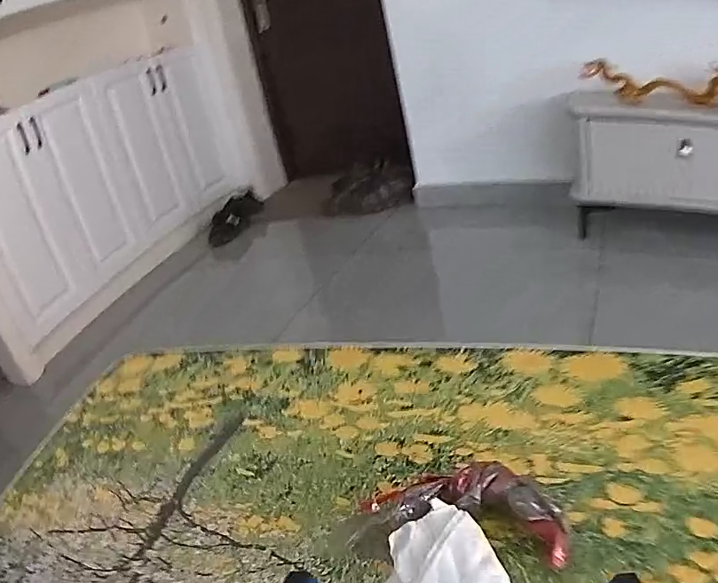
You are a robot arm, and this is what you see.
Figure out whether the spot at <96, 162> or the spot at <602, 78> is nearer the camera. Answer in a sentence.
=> Between the spot at <96, 162> and the spot at <602, 78>, the nearer to the camera turns out to be the spot at <602, 78>.
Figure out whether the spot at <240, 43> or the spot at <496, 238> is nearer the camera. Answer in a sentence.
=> Of the spot at <496, 238> and the spot at <240, 43>, the lower depth value goes to the spot at <496, 238>.
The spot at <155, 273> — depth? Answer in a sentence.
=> From the lens, the spot at <155, 273> is about 2.29 m away.
